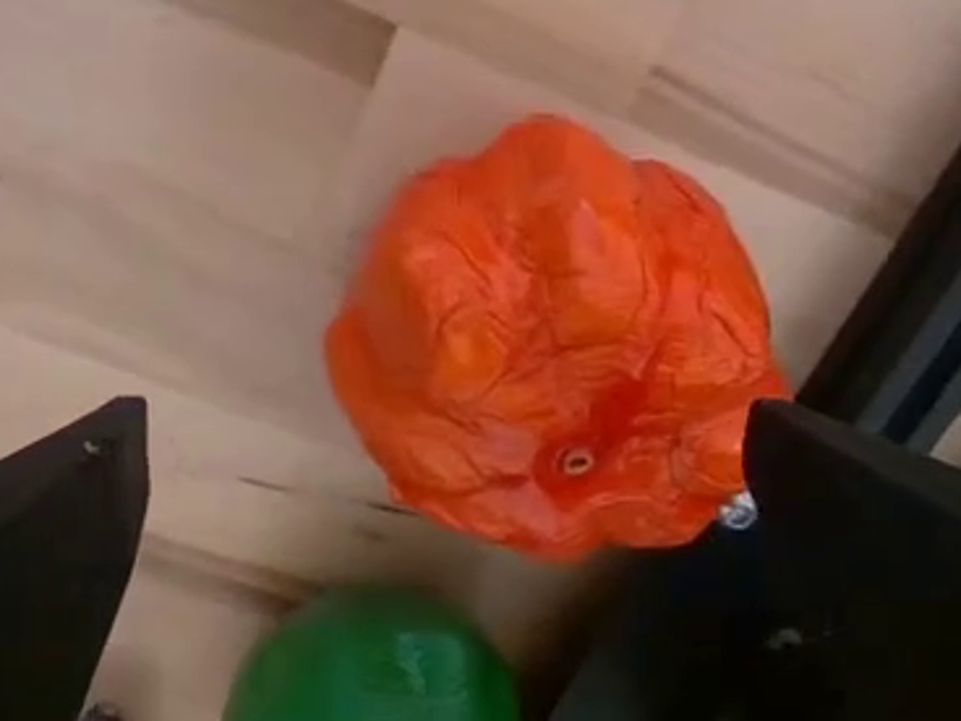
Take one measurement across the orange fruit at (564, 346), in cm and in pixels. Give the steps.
True span: about 7.6 cm
Opposite edges: (476, 535), (651, 161)
Apparent span = sqrt((651 - 476)^2 + (535 - 161)^2) = 413 px
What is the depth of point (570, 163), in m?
0.141
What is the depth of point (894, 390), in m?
0.190
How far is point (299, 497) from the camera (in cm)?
21.3
